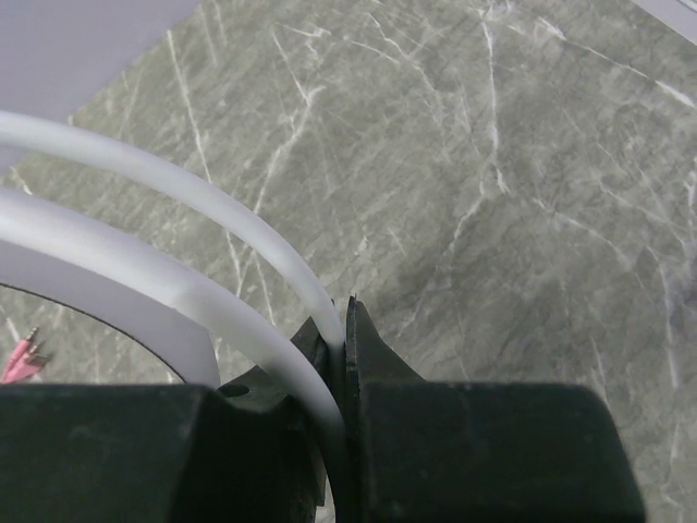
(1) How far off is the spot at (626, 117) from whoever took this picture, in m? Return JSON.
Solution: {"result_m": 0.328}
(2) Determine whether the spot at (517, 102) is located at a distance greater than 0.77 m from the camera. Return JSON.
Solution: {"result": false}
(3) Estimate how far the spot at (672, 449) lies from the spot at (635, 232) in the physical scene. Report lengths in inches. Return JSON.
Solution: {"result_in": 5.8}
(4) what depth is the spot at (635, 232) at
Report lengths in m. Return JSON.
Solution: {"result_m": 0.308}
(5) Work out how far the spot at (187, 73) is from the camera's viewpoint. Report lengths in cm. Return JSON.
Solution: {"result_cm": 45.6}
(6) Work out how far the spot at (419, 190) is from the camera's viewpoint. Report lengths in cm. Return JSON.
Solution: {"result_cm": 35.8}
